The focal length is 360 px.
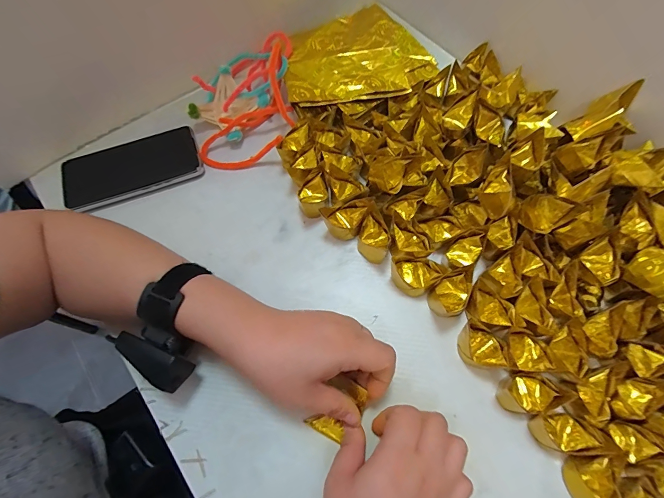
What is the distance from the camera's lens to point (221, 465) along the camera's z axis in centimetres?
31.8

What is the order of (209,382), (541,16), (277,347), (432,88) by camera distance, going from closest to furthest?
1. (277,347)
2. (209,382)
3. (432,88)
4. (541,16)

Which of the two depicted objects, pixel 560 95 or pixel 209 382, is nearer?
pixel 209 382

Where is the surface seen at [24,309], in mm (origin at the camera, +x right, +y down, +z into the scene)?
(-267, 52, 312)

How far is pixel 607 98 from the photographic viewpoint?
0.379m

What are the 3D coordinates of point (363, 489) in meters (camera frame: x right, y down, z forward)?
(0.023, 0.172, 0.257)

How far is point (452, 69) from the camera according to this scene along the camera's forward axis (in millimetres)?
461

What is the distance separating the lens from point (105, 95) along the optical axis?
1.477 ft

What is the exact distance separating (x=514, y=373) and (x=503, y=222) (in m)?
0.155

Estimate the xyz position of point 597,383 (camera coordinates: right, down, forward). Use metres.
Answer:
(0.237, 0.120, 0.320)

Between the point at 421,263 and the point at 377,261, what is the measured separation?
0.152 ft

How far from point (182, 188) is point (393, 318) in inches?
11.56

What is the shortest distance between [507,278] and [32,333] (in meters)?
1.199

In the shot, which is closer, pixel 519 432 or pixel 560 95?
pixel 519 432

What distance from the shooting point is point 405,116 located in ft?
1.442

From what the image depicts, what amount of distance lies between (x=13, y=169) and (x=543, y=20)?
0.770 m

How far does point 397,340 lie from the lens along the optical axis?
0.362 meters

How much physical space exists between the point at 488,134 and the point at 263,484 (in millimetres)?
419

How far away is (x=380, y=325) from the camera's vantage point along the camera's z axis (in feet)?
1.206

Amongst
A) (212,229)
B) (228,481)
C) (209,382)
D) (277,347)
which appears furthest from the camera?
(212,229)

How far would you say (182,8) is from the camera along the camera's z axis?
447 millimetres

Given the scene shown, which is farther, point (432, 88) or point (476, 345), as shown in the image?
point (432, 88)

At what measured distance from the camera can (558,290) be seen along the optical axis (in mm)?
354
